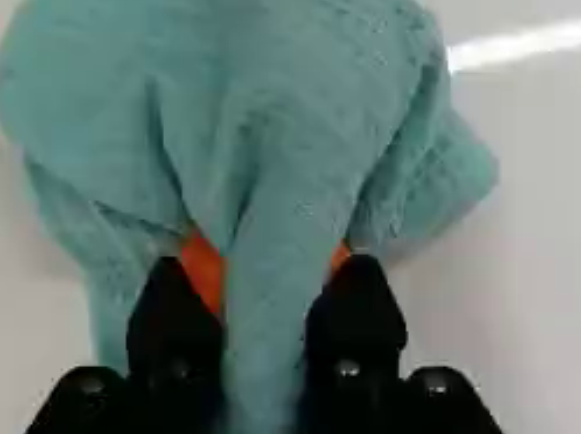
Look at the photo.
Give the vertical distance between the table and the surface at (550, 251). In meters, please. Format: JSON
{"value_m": 0.000}
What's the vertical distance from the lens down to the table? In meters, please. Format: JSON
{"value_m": 0.212}
